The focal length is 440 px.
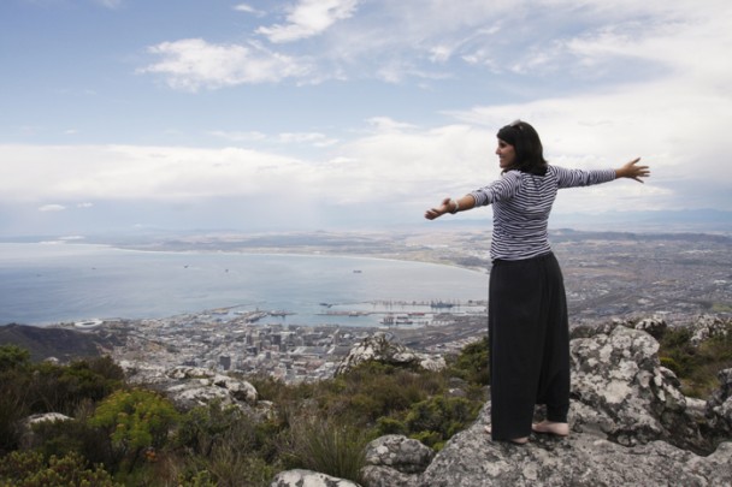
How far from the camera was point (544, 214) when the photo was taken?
337 centimetres

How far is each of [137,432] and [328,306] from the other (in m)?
57.0

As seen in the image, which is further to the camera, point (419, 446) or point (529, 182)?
point (419, 446)

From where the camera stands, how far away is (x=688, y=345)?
42.2ft

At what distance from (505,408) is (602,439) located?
39.1 inches

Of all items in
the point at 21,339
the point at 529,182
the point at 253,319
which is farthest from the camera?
the point at 253,319

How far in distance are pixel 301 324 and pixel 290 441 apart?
43.0 m

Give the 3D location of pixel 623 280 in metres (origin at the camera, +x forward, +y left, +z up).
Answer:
(56.88, -33.30, -4.84)

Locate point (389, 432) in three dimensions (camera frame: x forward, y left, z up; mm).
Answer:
(6219, -333, -2678)

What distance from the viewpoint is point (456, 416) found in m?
6.33

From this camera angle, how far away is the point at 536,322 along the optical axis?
337 cm

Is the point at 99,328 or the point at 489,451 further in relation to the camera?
the point at 99,328

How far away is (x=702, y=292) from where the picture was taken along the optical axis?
1727 inches

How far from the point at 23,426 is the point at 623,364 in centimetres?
679

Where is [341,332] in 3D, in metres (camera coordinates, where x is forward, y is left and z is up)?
(38.12, 2.14, -7.74)

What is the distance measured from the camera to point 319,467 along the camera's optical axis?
150 inches

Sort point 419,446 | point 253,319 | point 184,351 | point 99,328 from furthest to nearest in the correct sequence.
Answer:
1. point 253,319
2. point 99,328
3. point 184,351
4. point 419,446

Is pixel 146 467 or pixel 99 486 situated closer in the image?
pixel 99 486

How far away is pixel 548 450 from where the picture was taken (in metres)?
3.40

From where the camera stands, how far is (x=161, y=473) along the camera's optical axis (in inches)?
176

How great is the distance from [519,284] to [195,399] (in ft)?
20.4

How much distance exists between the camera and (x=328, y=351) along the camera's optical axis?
27.0 meters

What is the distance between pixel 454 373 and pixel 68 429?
901cm
